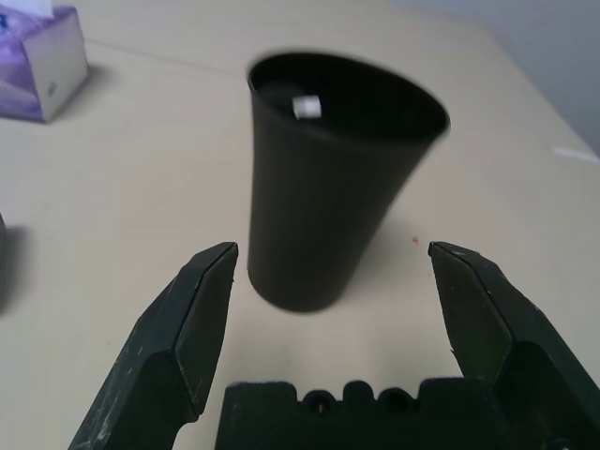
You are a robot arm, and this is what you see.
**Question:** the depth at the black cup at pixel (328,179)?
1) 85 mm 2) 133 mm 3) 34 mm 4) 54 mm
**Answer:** 2)

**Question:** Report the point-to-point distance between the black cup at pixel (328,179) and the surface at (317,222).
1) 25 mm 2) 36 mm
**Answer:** 1)

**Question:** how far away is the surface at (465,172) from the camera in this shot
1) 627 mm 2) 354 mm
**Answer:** 2)

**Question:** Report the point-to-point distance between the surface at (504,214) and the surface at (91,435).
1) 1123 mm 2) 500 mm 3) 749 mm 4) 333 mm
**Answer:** 4)

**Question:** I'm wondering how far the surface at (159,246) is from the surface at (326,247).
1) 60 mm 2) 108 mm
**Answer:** 2)

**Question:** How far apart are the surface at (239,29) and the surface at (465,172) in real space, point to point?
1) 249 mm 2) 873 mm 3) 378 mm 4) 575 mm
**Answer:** 3)

